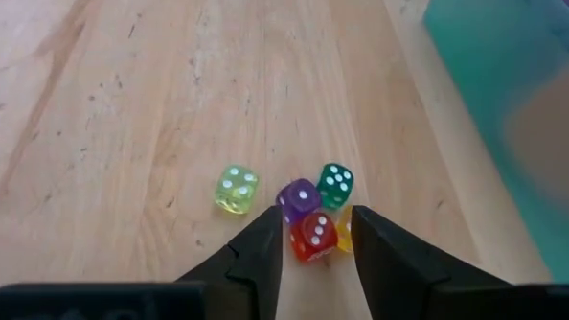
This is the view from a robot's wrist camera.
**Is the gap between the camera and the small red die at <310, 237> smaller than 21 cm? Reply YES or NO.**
YES.

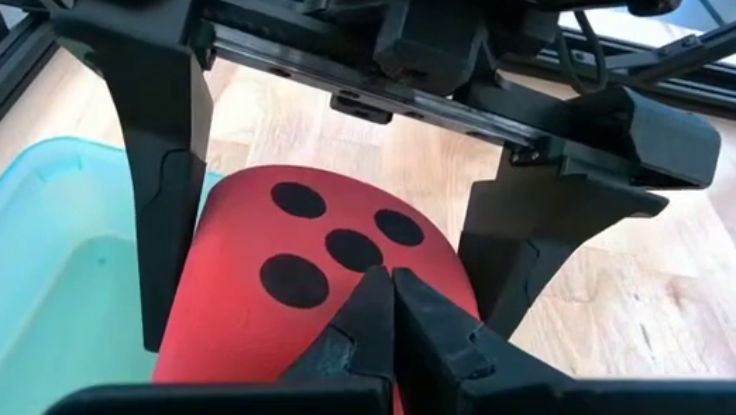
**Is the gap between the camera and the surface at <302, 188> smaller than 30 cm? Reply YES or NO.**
YES.

